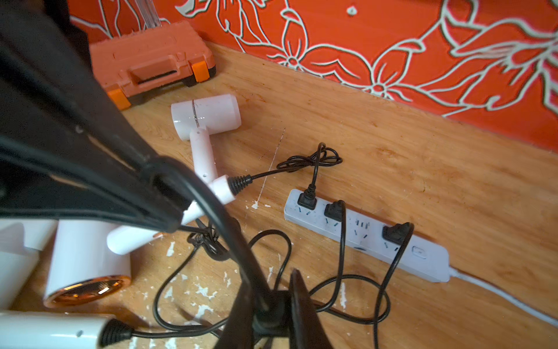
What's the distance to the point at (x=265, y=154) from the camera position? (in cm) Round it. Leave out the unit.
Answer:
39
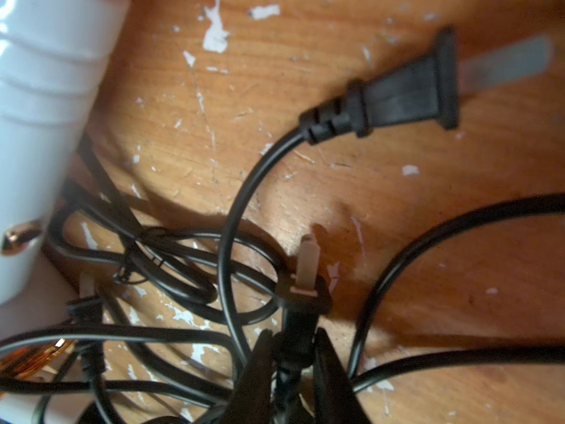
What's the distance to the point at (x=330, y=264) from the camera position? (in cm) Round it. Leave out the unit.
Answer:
10
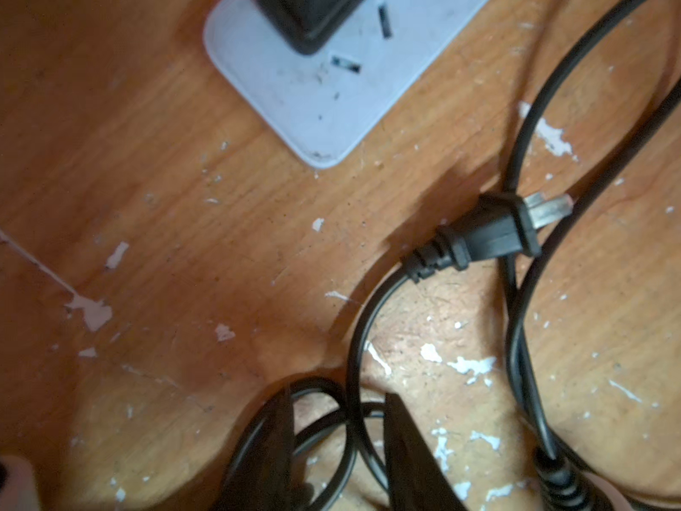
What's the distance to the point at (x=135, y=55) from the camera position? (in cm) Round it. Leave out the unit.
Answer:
9
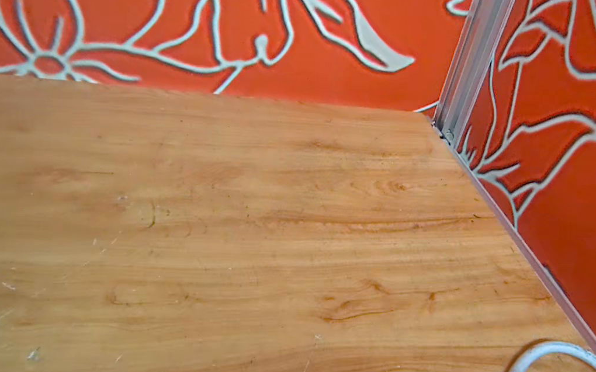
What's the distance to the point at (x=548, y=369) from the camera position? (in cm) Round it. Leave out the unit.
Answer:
22
